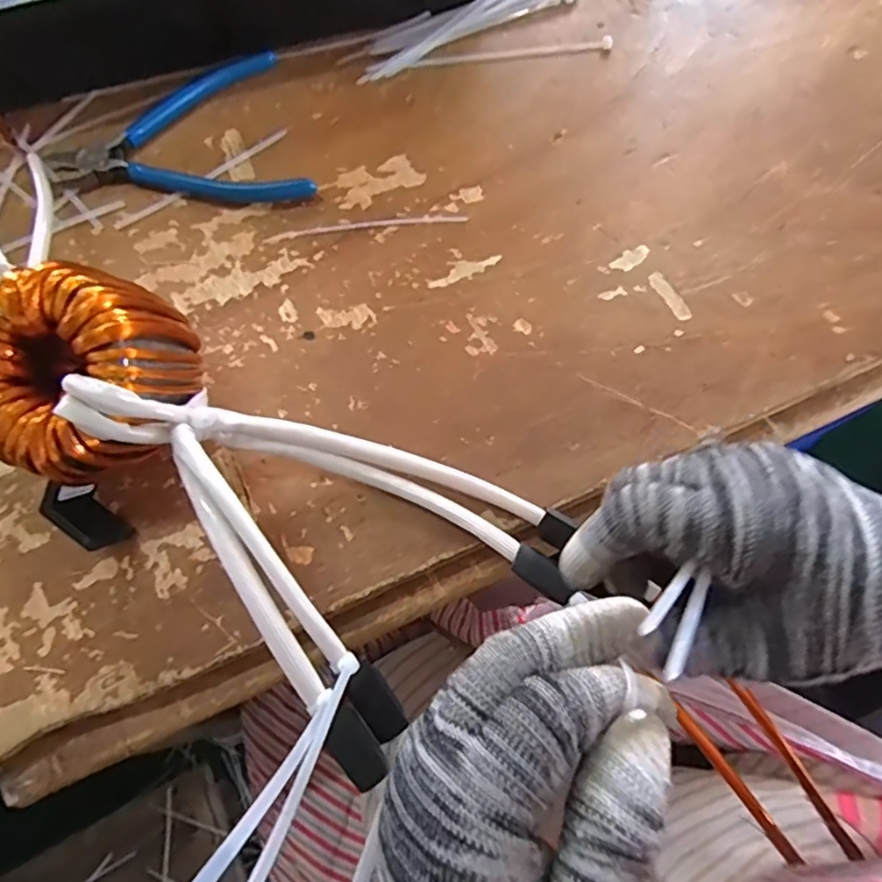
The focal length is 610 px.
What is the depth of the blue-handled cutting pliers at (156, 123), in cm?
36.1
